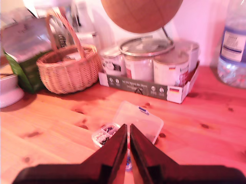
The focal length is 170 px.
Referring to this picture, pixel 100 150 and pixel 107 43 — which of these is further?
pixel 107 43

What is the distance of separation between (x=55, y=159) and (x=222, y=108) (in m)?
0.424

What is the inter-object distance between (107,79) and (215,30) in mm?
405

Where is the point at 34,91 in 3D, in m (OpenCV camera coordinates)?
(-0.335, -0.006, 0.643)

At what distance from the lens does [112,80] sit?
590 mm

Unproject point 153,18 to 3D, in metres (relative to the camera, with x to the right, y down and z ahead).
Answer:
(0.077, -0.206, 0.485)

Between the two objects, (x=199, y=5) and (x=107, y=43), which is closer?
(x=199, y=5)

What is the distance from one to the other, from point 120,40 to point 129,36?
0.055 meters

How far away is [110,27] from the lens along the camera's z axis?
81.3cm

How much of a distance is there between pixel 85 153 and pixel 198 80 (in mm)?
426

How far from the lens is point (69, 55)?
67.5 centimetres

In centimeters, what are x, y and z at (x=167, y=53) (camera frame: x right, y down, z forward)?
(12.5, -11.7, 51.3)

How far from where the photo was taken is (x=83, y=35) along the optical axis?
79.7cm

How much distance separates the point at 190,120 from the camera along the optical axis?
432 mm

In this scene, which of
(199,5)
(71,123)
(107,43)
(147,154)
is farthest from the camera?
(107,43)

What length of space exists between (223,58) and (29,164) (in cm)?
58.3

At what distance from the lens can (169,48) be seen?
0.529 m

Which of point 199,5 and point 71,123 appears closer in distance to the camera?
point 71,123

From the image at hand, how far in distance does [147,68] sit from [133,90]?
8.8 cm

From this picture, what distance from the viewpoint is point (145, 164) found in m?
0.078

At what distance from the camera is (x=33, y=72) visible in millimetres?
619

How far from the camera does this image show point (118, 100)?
1.775ft

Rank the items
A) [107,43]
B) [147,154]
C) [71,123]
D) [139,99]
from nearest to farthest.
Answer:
[147,154] → [71,123] → [139,99] → [107,43]
